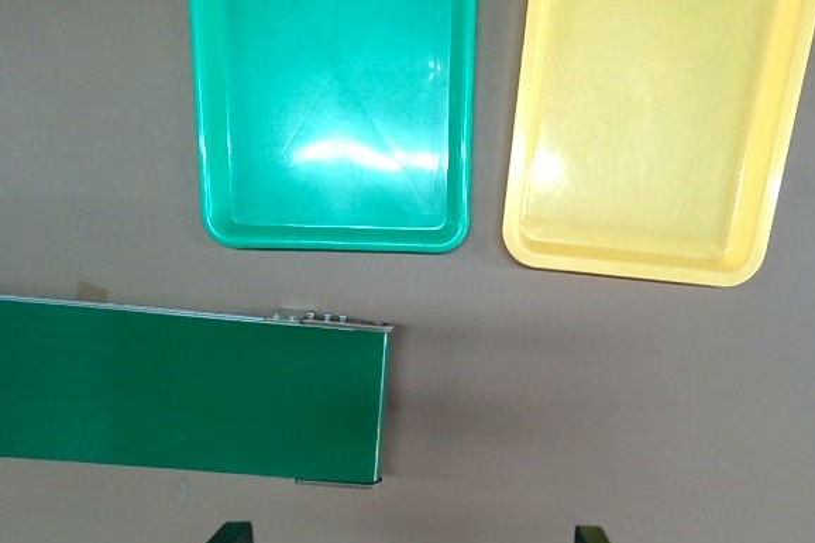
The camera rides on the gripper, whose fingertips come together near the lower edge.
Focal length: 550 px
How far forward along the tool axis does the green tray @ (340, 233) sit relative to the gripper's fingertips?
Options: 39.0 cm | 26.9 cm | 18.6 cm | 56.3 cm
39.0 cm
For the fingers to point straight at the green tray @ (340, 233), how much horizontal and vertical travel is needed?
Options: left: 9.8 cm and down: 12.1 cm | left: 9.8 cm and up: 12.1 cm | right: 9.8 cm and up: 12.1 cm | right: 9.8 cm and down: 12.1 cm
left: 9.8 cm and up: 12.1 cm
